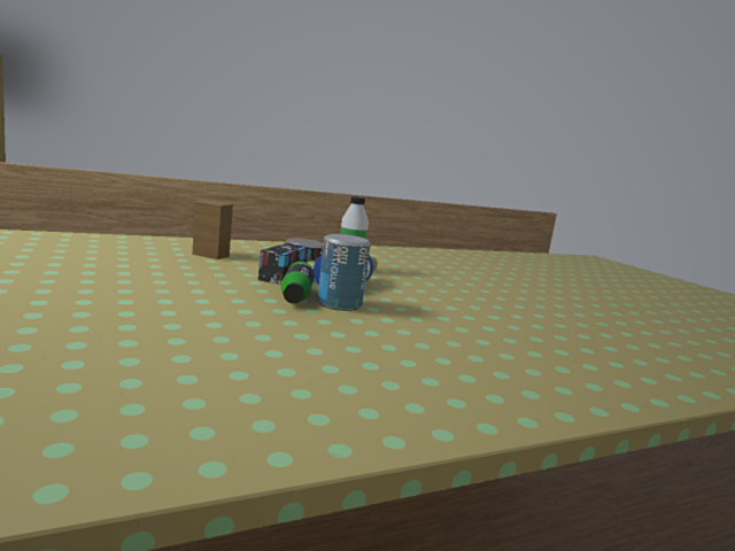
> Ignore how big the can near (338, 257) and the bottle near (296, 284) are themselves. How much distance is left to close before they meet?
about 0.5 inches
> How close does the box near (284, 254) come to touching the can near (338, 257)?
about 3.6 inches
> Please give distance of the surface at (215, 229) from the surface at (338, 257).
about 13.9 inches
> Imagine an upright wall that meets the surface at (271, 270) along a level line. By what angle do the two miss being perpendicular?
about 90 degrees
